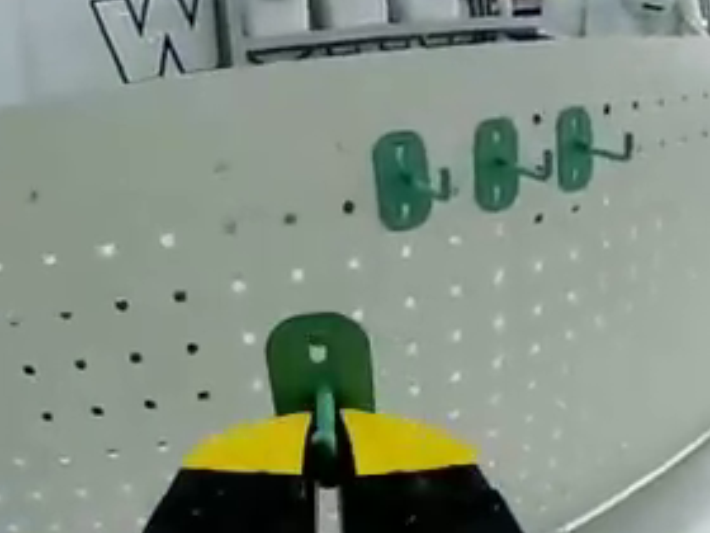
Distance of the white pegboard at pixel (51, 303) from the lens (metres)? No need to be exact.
0.20 metres
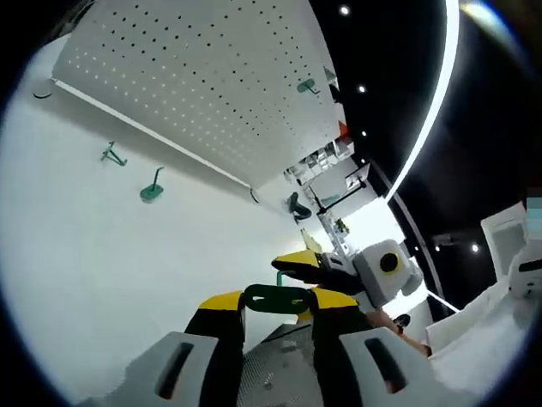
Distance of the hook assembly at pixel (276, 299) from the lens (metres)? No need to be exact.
0.11 metres
